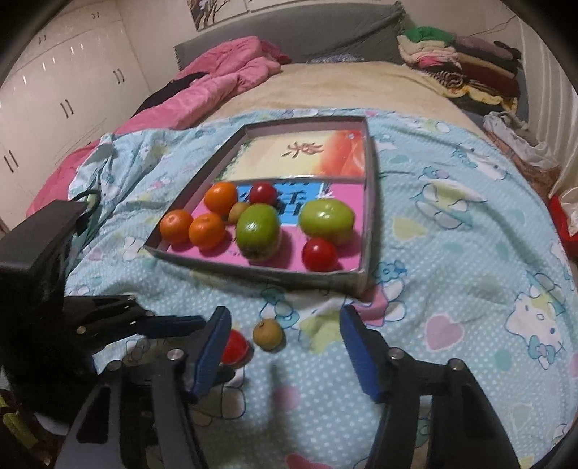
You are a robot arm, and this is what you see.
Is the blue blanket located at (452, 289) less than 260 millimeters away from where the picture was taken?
Yes

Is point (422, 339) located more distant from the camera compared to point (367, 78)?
No

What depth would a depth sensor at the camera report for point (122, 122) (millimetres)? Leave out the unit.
1614

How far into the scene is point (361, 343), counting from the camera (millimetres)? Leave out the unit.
86

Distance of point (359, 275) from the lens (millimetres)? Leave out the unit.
137

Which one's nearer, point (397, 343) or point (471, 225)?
point (397, 343)

